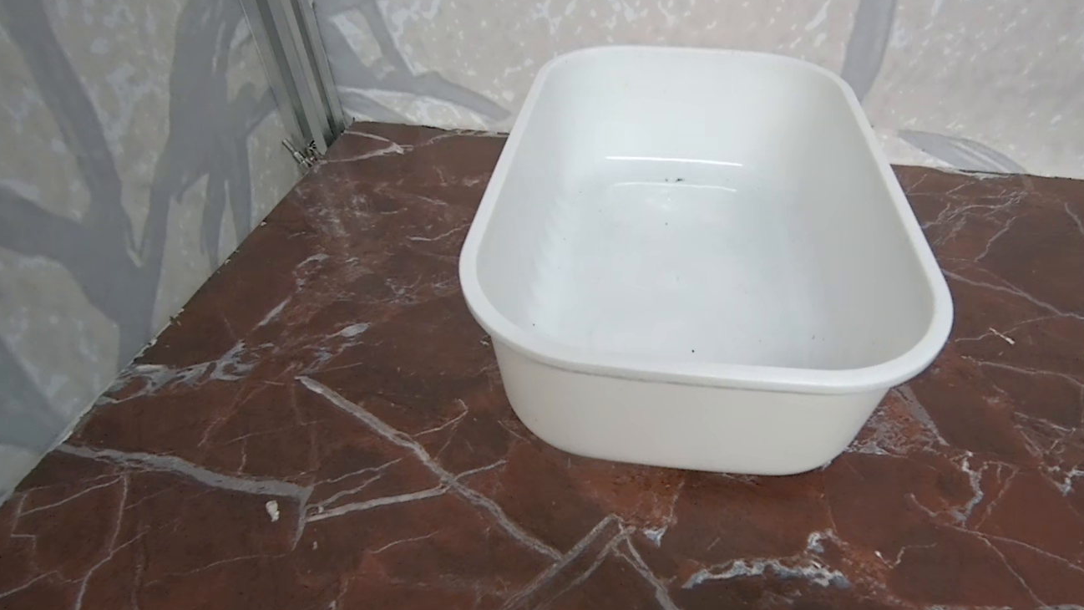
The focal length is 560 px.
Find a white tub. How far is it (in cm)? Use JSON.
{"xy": [706, 292], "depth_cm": 28.9}
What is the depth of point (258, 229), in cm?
31.9
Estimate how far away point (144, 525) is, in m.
0.199
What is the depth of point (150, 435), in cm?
22.4
